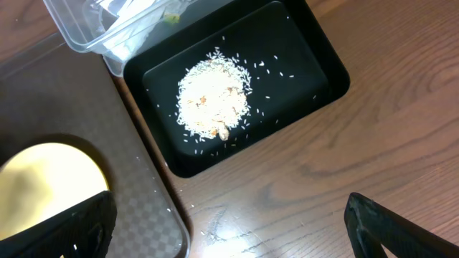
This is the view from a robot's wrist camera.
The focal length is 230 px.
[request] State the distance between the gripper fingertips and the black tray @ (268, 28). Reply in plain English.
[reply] The black tray sits 32.3 centimetres from the gripper's fingertips.
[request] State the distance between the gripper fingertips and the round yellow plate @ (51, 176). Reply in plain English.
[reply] The round yellow plate sits 38.8 centimetres from the gripper's fingertips.
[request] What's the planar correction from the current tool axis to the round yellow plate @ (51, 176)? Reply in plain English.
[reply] The alignment correction needed for the round yellow plate @ (51, 176) in gripper coordinates is 27.8 centimetres left and 15.0 centimetres down.
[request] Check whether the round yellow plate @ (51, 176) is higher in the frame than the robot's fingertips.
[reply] Yes.
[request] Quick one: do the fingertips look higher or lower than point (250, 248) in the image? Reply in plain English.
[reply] In the image, the fingertips appear higher than point (250, 248).
